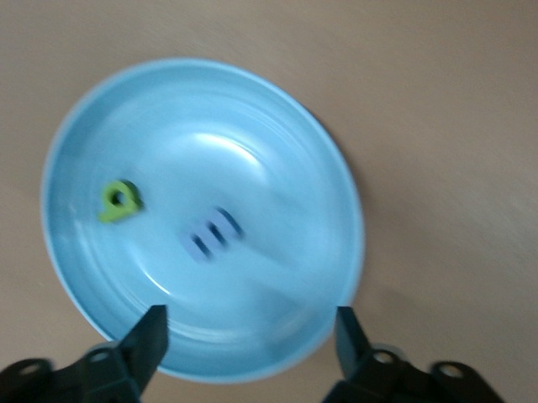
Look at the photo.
If the green letter seen at (120, 201) were removed, would the number of items to the left of the gripper, from the camera's view, go down? Answer: yes
After flipping this image so left swaps with right, is the green letter seen at (120, 201) on the left or right? Answer: right
